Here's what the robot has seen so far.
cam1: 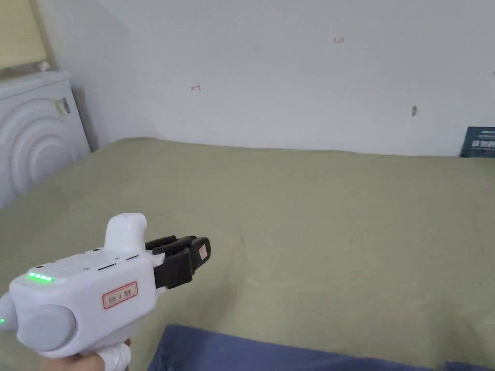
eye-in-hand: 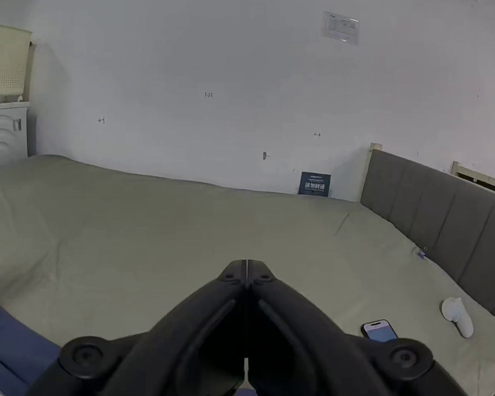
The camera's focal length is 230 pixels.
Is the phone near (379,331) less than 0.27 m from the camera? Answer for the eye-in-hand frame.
No
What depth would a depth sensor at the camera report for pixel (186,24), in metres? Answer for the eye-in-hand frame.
0.967 m
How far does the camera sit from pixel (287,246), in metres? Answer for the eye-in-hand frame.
0.718 m
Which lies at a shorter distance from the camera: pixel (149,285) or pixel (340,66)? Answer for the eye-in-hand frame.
Pixel (149,285)
